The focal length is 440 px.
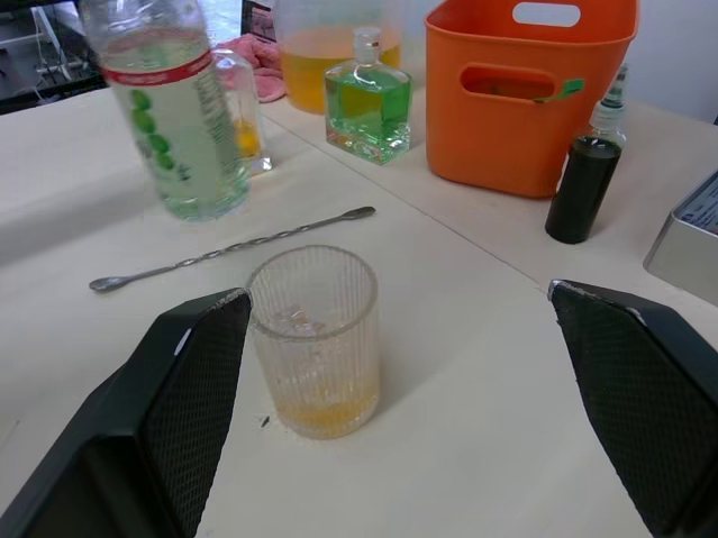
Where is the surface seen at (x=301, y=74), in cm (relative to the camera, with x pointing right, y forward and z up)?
(-7.5, 56.8, 25.3)

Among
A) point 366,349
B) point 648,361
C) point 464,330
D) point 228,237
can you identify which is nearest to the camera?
point 648,361

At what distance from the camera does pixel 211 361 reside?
0.250 ft

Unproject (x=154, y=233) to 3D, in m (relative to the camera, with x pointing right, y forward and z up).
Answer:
(-0.188, 0.400, 0.033)

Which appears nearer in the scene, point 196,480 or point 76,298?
point 196,480

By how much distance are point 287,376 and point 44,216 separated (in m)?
0.36

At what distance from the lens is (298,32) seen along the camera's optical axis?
1.797 feet

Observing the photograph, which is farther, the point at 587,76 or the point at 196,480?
the point at 587,76

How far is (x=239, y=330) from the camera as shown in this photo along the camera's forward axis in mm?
95

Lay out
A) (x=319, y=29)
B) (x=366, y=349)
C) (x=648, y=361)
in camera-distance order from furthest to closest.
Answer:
(x=319, y=29) > (x=366, y=349) > (x=648, y=361)

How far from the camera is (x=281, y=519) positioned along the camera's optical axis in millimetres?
221

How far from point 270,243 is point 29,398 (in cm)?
20.1

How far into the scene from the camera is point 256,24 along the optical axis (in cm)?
66.2

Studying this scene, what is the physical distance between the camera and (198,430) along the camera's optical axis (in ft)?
0.23

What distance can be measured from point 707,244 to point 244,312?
13.89 inches

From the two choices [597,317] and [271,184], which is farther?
[271,184]

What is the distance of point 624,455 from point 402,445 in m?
0.19

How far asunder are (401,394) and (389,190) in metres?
0.23

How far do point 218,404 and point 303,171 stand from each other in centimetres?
42.3

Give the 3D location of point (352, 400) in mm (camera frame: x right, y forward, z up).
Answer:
(-4, 237, -71)

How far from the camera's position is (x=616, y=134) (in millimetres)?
329

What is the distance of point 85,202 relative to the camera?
44.0cm

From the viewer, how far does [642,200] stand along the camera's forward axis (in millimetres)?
423
